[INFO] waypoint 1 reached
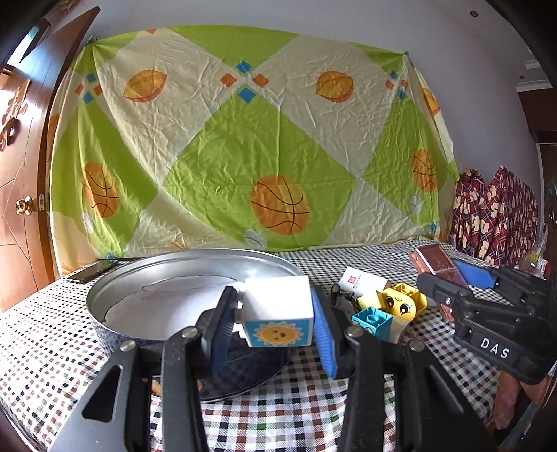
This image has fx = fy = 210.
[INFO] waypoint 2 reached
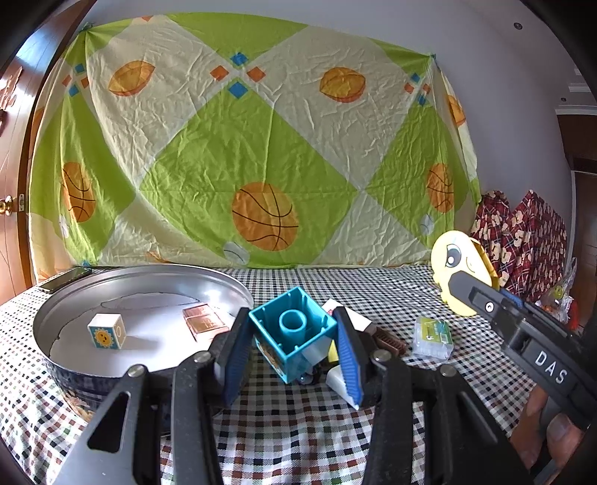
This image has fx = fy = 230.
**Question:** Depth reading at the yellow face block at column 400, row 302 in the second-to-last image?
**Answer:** 225 mm

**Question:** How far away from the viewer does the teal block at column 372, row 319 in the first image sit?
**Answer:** 188 mm

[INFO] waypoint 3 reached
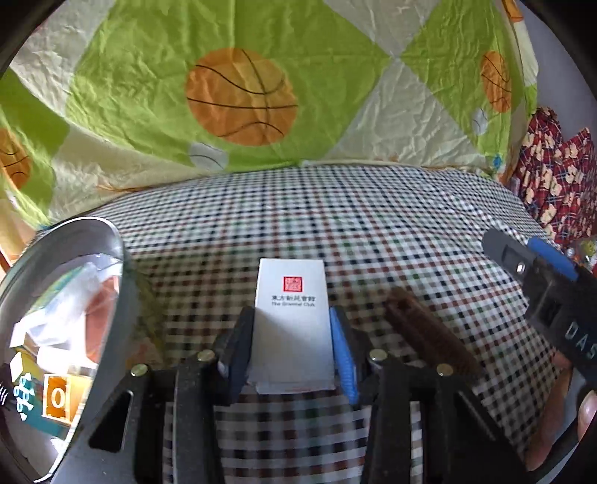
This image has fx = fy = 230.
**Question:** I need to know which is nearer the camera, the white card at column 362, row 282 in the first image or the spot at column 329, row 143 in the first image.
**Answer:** the white card at column 362, row 282 in the first image

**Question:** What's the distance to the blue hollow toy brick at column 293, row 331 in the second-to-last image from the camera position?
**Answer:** 102 mm

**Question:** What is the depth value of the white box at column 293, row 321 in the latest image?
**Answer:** 113 mm

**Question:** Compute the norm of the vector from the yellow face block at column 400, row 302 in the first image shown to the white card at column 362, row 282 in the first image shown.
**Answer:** 76 mm

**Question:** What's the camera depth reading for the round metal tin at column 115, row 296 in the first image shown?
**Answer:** 239 mm

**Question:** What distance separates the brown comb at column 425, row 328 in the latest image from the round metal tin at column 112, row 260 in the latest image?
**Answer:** 290 mm

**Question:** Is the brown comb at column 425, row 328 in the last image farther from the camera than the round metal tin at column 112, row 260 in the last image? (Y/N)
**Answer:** N

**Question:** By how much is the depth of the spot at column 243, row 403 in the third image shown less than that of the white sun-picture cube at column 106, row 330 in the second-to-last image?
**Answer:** 67 mm

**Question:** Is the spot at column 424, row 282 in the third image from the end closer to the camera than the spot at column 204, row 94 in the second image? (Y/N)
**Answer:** Y

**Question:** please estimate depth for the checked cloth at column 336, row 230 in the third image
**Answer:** 237 mm

